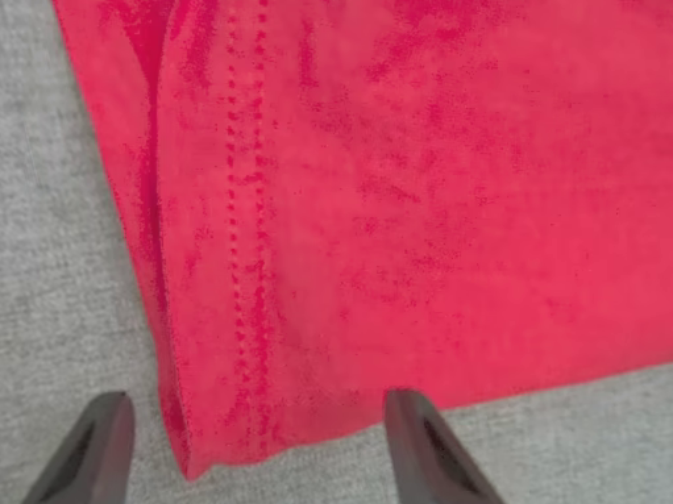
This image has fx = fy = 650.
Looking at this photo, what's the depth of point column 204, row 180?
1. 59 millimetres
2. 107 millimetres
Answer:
2. 107 millimetres
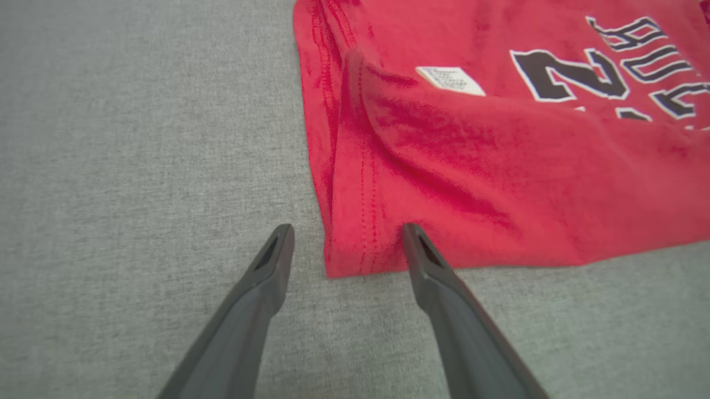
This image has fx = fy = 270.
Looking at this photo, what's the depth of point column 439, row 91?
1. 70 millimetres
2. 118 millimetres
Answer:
2. 118 millimetres
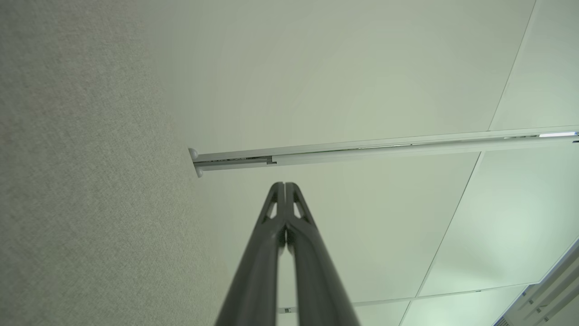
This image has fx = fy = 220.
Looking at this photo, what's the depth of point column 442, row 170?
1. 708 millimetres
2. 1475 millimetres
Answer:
1. 708 millimetres
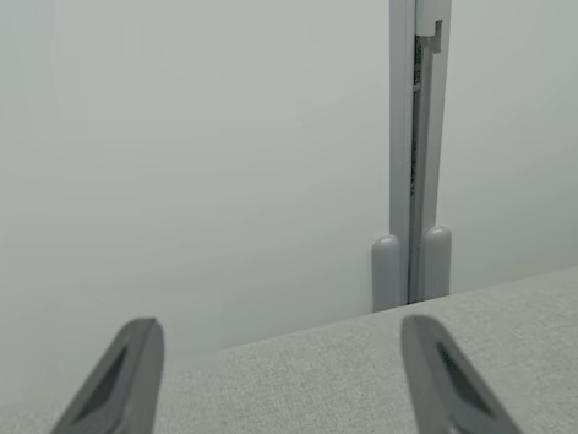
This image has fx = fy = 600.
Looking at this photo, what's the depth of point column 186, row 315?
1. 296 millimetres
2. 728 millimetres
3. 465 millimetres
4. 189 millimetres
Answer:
2. 728 millimetres
